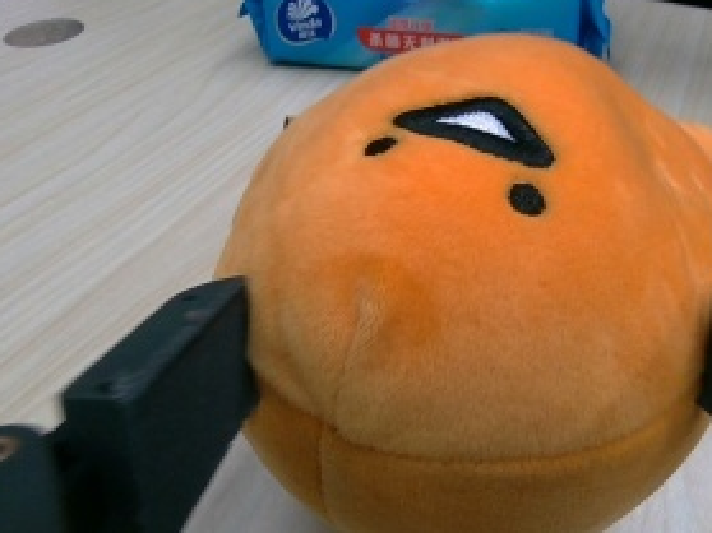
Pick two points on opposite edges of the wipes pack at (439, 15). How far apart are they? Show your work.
True size ≈ 20.6 cm
Endpoints: (243, 15), (603, 15)
Size in the image = 603 − 243 = 360 px
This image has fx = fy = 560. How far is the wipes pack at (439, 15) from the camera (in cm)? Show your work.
Depth = focal length × true size ÷ size in the image = 560 × 20.6 ÷ 360 = 32.0 cm
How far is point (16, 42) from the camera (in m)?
0.370
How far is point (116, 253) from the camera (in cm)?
22.5
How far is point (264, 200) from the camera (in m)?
0.091
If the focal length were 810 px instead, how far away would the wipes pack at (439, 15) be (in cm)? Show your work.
Depth = focal length × true size ÷ size in the image = 810 × 20.6 ÷ 360 = 46.4 cm
